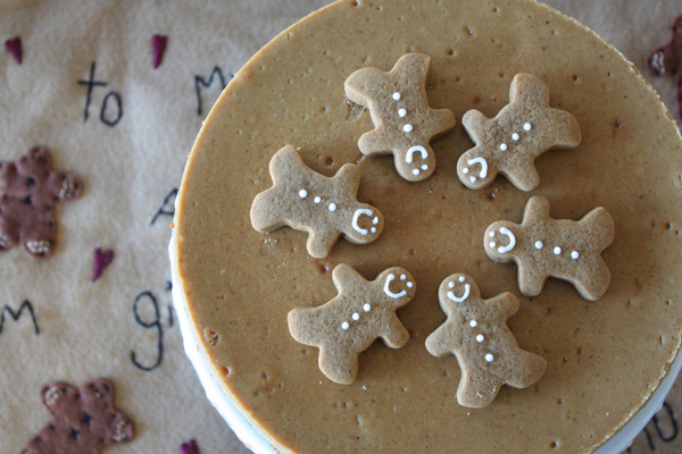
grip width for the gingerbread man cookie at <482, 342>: 39 mm
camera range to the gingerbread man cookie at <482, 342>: 376 mm
